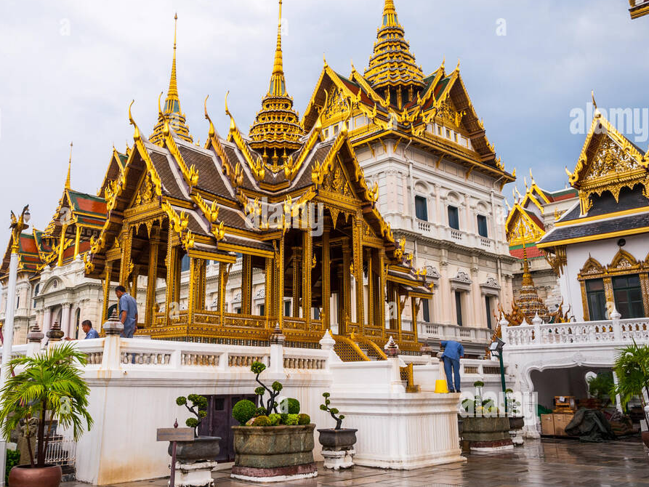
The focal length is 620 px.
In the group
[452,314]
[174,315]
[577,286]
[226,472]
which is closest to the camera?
[226,472]

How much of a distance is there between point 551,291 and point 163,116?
95.7ft

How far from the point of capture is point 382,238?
605 inches

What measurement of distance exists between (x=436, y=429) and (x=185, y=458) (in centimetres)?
536

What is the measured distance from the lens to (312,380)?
470 inches

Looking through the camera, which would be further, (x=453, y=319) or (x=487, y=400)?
(x=453, y=319)

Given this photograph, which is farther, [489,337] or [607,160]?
[489,337]

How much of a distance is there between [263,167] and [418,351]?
6.04m

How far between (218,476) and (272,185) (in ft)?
23.9

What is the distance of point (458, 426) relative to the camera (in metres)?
13.5

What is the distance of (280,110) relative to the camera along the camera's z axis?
1770 centimetres

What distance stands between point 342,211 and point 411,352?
4055 millimetres

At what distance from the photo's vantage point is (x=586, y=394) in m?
22.5

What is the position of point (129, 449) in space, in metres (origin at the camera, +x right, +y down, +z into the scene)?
(-2.84, 3.01, 8.89)

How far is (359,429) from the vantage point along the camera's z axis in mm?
11527

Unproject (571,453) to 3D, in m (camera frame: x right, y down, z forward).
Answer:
(5.26, 4.48, 13.61)

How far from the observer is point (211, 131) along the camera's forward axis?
1556cm

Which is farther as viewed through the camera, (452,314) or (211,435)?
(452,314)

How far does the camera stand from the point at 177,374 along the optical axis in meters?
9.72

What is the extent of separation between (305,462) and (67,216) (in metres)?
41.1

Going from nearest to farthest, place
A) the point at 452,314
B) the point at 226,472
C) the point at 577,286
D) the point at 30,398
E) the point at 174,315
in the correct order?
1. the point at 30,398
2. the point at 226,472
3. the point at 174,315
4. the point at 577,286
5. the point at 452,314

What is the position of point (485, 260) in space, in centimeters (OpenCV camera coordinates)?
(863, 92, 3425)

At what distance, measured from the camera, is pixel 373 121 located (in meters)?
31.7
